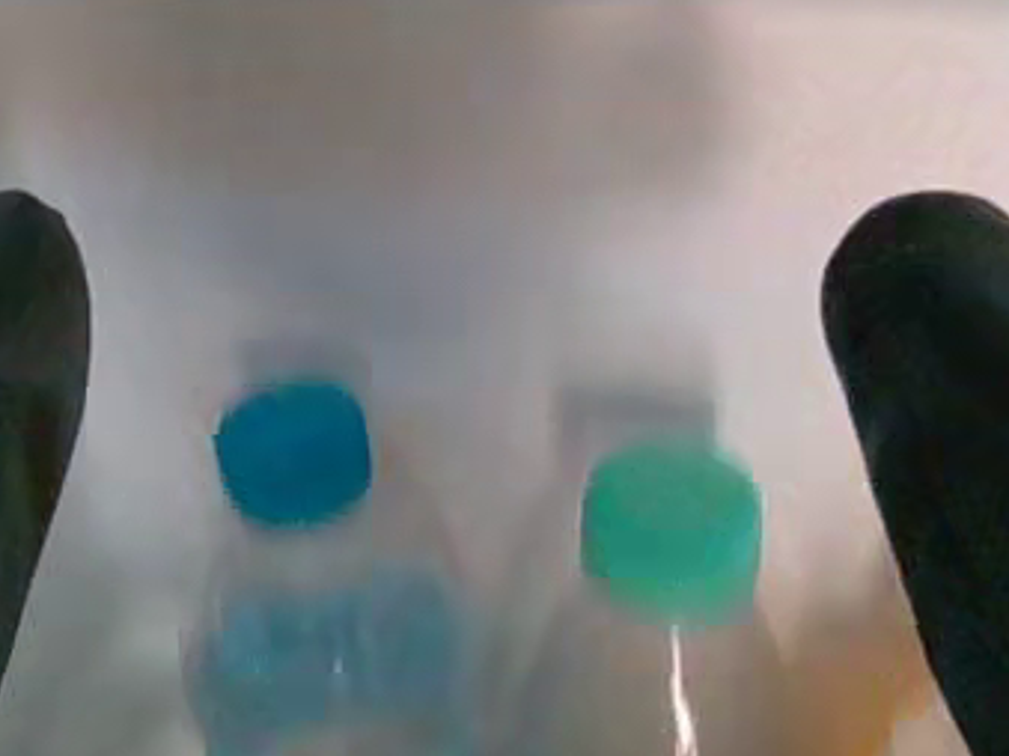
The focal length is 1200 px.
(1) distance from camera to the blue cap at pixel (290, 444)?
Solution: 21.3 centimeters
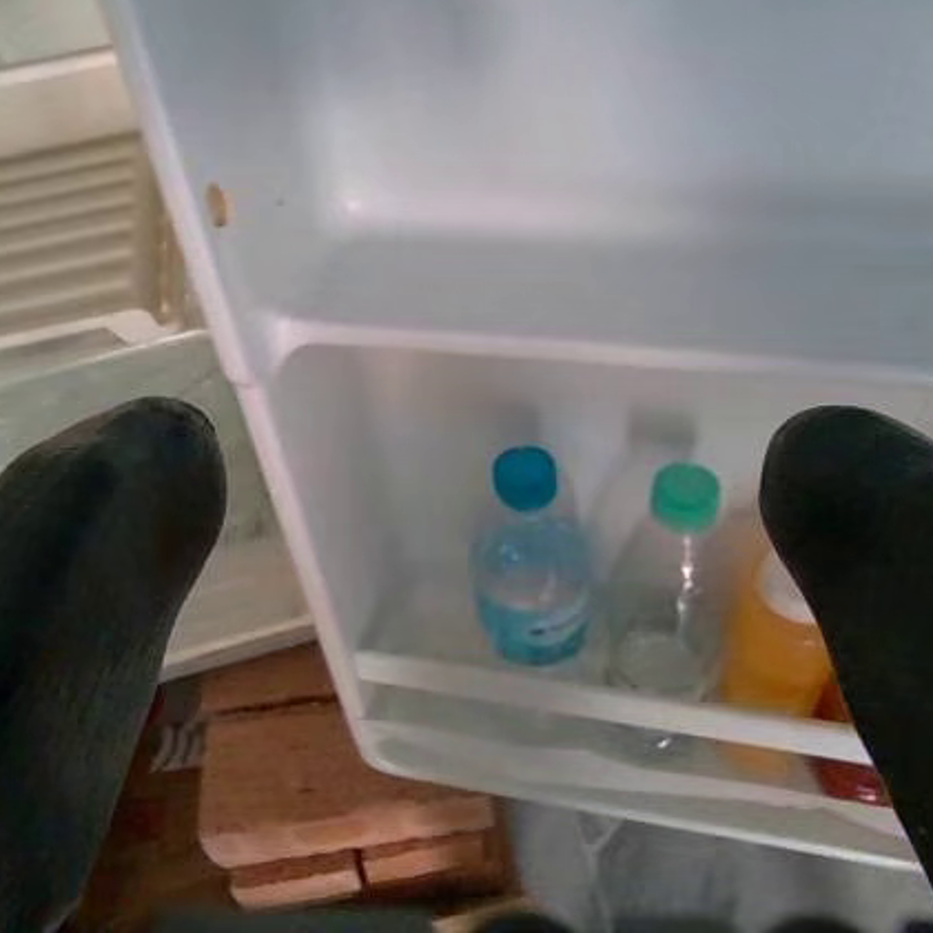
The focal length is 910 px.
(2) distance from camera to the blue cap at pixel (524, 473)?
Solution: 41.6 centimeters
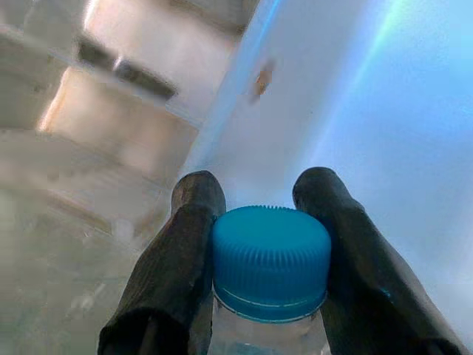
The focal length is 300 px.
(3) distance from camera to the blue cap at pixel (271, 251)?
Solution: 6.4 centimeters
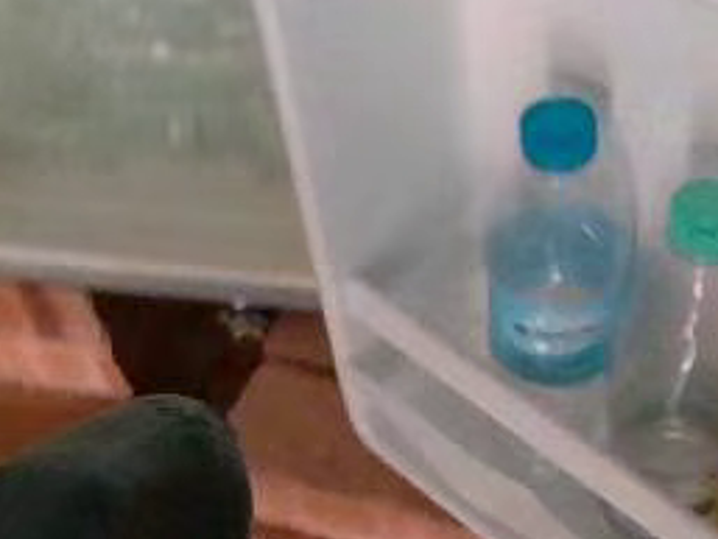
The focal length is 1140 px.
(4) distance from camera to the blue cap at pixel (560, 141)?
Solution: 41.6 centimeters
